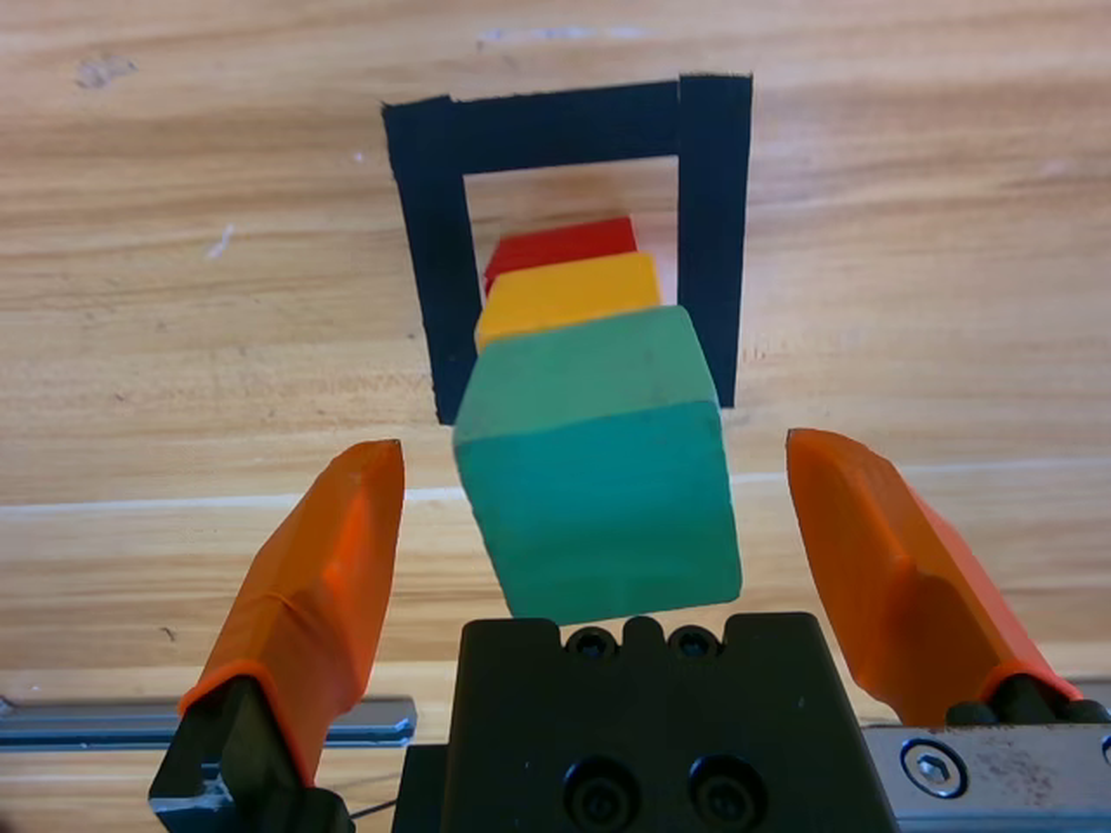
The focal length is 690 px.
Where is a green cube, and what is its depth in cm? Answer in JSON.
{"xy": [592, 452], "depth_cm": 10.4}
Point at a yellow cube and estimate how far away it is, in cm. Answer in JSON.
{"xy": [542, 299], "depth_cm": 15.1}
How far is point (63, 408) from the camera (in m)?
0.243
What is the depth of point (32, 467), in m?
0.256
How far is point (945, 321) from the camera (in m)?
0.214
